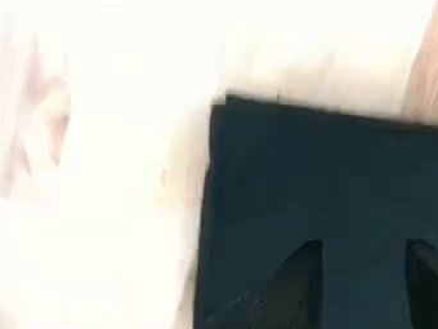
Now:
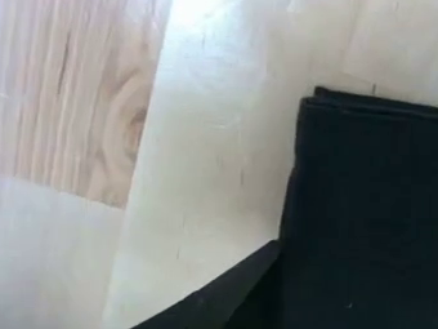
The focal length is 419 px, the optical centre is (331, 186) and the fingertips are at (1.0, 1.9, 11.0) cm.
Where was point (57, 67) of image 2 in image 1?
out of view
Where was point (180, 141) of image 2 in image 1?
[103, 145]
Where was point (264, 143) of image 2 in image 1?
[181, 144]
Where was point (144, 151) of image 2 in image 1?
[70, 155]
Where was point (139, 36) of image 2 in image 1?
[59, 50]
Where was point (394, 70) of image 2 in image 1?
[295, 78]
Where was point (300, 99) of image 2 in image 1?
[212, 105]
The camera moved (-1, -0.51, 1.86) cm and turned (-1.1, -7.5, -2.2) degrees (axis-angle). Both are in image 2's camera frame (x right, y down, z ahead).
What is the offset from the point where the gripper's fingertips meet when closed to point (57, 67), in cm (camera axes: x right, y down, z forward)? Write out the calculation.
In image 1: out of view, so can't triangulate
Depth ≈ 10.6 cm
Right of the camera = (x - centre x) · depth / focal length = (57 - 331) · 10.6 / 419 = -6.9 cm
Down from the camera = (y - centre y) · depth / focal length = (67 - 186) · 10.6 / 419 = -3.0 cm
Offset = (right, down, depth) - fingertips = (-6.9, -3.0, 10.6) - (1.0, 1.9, 11.0) = (-7.9, -4.9, -0.4) cm
If I closed now, would that point be between the fingertips? no
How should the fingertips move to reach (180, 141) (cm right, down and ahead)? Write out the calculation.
In image 1: (103, 145)
Lens distortion: small
Corrected for the turn = (103, 145) rotated by (1.1, 7.5, 2.2) degrees = (171, 132)
Shift in x = 171 - 180 = -9 px, too small to triangulate
Depth ≈ 11.3 cm
Right of the camera = (x - centre x) · depth / focal length = (180 - 331) · 11.3 / 419 = -4.1 cm
Down from the camera = (y - centre y) · depth / focal length = (141 - 186) · 11.3 / 419 = -1.2 cm
Offset = (right, down, depth) - fingertips = (-4.1, -1.2, 11.3) - (1.0, 1.9, 11.0) = (-5.1, -3.1, 0.3) cm
If I closed now, would that point be between the fingertips? no
